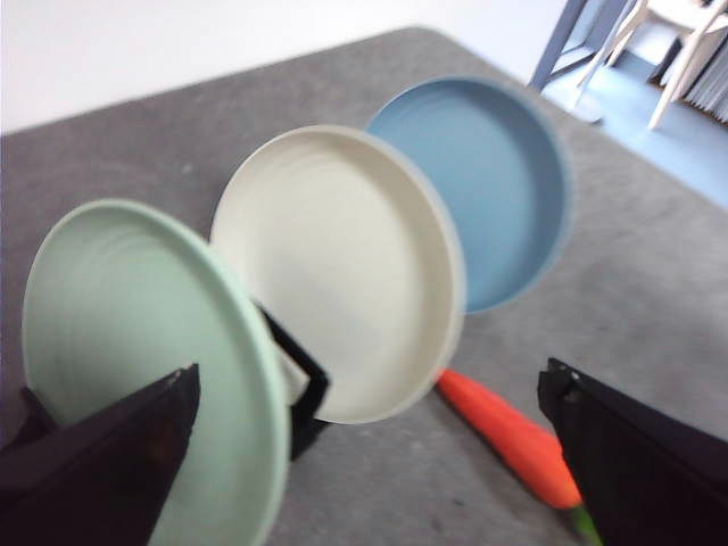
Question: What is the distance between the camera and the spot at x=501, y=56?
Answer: Roughly 1.297 m.

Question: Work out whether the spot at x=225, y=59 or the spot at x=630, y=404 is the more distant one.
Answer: The spot at x=225, y=59.

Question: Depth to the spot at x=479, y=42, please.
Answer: Roughly 1.160 m.

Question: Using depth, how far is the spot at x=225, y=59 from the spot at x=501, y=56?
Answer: Roughly 0.862 m.

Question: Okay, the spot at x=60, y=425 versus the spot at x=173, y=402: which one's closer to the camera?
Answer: The spot at x=173, y=402.

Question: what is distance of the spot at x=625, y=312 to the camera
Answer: Roughly 0.545 m.

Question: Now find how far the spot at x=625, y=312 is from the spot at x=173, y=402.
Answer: Roughly 0.530 m.

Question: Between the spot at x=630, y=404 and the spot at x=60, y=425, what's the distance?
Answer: Roughly 0.304 m.

